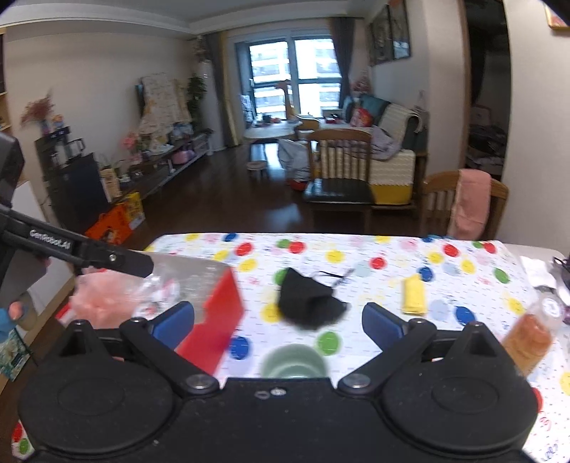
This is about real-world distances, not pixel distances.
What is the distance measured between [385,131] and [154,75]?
3.044m

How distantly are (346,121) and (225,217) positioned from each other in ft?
8.208

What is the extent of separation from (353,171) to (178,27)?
357.1 centimetres

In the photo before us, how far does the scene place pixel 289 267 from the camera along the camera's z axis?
19.75 inches

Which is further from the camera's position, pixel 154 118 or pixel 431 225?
pixel 154 118

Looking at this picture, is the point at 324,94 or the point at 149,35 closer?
the point at 149,35

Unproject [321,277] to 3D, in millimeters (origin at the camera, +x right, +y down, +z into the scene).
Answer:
(82, 67, 514)

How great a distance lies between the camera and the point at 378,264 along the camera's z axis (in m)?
0.524

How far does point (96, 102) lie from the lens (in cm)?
201.1

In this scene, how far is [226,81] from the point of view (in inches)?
155.67

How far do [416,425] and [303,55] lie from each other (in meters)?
5.044

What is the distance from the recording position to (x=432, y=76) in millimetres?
1370

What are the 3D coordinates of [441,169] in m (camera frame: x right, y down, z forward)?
(1.251, -0.574, 1.733)

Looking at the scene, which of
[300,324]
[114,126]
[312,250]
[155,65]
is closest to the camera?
[300,324]

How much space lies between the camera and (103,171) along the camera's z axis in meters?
2.088

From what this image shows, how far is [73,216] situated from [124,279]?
6.500 feet

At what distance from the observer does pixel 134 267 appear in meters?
0.158

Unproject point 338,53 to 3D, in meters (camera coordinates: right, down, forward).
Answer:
(0.980, -3.132, 3.507)

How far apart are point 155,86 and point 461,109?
3525 mm

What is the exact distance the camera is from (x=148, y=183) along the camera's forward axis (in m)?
2.698

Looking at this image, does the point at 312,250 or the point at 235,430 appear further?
the point at 312,250

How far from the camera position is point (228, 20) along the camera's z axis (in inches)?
119.84

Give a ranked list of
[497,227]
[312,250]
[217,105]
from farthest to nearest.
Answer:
[217,105]
[497,227]
[312,250]
